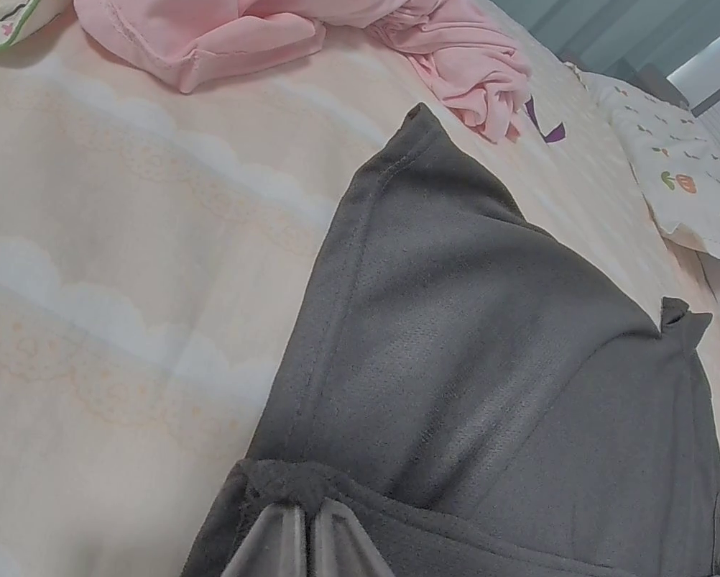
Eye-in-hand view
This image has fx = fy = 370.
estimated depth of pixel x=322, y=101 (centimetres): 18.9
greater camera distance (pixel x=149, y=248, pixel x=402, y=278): pixel x=402, y=278
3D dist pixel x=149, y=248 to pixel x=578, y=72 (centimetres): 126.5
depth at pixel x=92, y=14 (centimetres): 11.2
